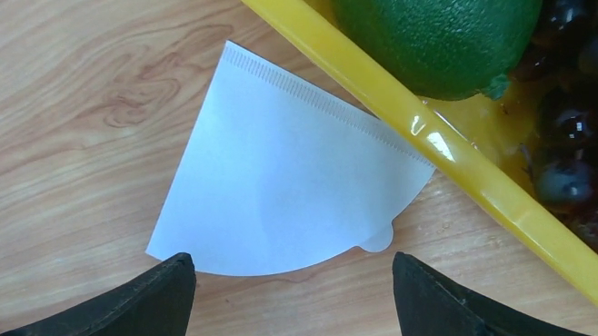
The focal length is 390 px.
* **jaw tips to the flat white paper filter located at (285,182) forward along the approach axis:** 5.6 cm.
* **distance from camera to the yellow plastic tray located at (458,172):** 12.1 cm.
* **L/R offset from the fingertips to the yellow plastic tray located at (458,172):** Right: 5.7 cm.
